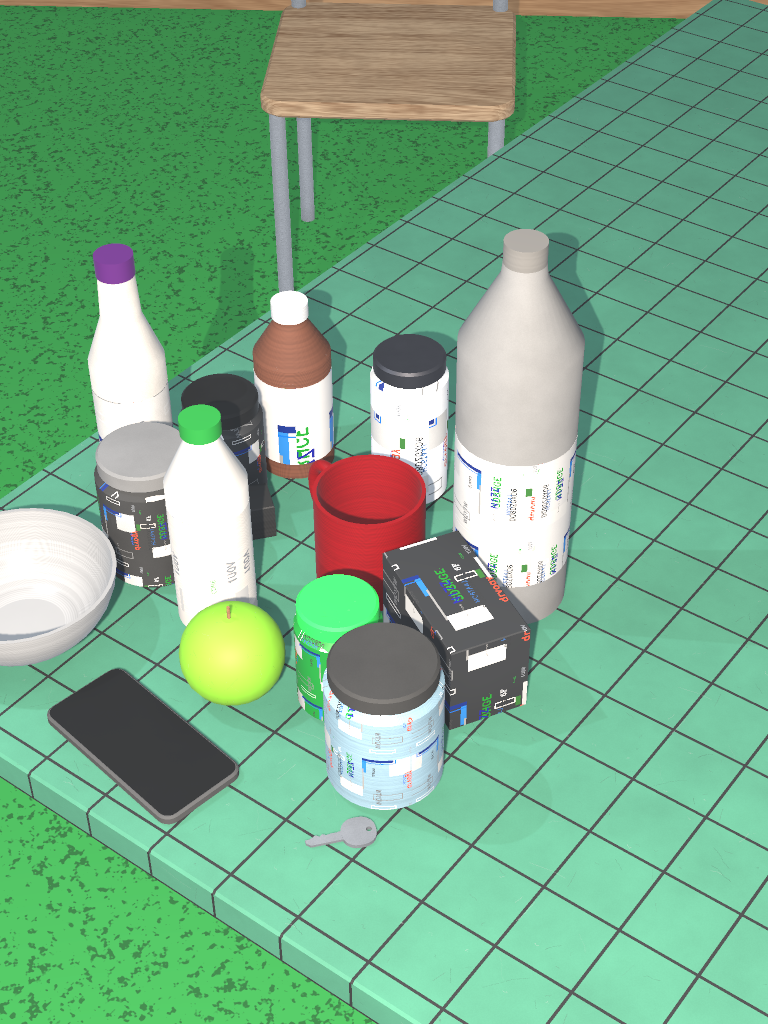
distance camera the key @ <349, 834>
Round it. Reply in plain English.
In this image, the depth of the key @ <349, 834> is roughly 1.1 meters.
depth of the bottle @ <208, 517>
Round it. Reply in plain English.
The bottle @ <208, 517> sits 1.2 meters from the camera.
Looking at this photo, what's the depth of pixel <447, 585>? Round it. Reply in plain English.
The camera is separated from pixel <447, 585> by 1.2 meters.
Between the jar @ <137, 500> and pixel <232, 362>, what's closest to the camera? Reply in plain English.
Between the jar @ <137, 500> and pixel <232, 362>, the one more in the foreground is the jar @ <137, 500>.
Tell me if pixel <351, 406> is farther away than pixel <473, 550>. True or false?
true
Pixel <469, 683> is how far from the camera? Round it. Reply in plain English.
Pixel <469, 683> is at a depth of 1.2 meters.
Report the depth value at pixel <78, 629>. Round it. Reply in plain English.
Along the camera's viewing axis, pixel <78, 629> is 1.2 meters out.
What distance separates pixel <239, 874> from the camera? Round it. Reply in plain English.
Pixel <239, 874> appears at a camera distance of 1.1 meters.
